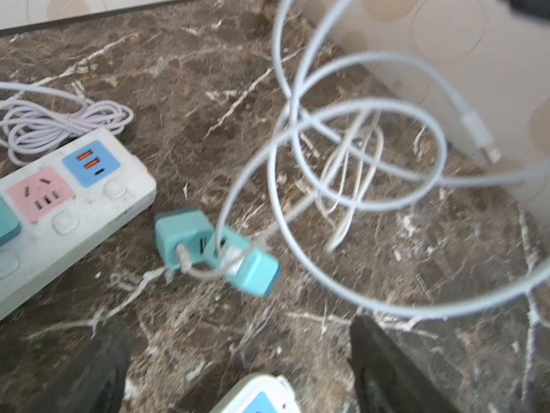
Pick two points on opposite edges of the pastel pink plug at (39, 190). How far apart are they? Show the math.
Physical size: about 3.3 cm
Edge pixels: (29, 176), (52, 210)
Size in pixels = sqrt((52 - 29)^2 + (210 - 176)^2) = 41 px
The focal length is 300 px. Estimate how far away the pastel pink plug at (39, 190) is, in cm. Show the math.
Distance = focal length * physical size / size in pixels = 300 * 3.3 / 41 = 24.1 cm
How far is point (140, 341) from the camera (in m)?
0.218
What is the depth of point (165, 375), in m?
0.211
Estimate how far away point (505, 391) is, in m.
0.276
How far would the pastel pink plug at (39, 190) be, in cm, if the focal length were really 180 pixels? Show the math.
Distance = focal length * physical size / size in pixels = 180 * 3.3 / 41 = 14.5 cm
